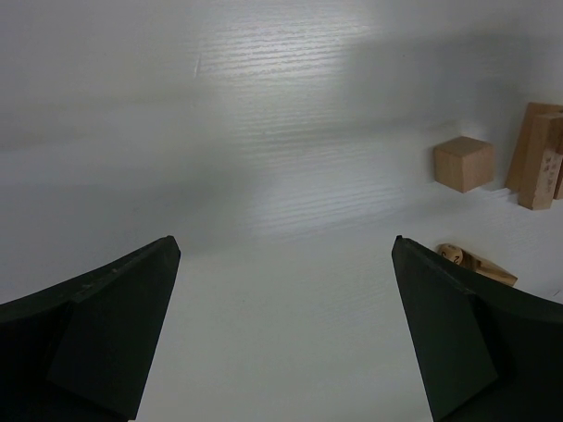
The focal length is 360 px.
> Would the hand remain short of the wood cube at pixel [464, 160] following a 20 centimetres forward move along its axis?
Nope.
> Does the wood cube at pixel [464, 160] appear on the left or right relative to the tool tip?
Right.
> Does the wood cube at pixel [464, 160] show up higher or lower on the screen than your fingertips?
Higher.
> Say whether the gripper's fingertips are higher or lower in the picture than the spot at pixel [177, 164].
Lower.
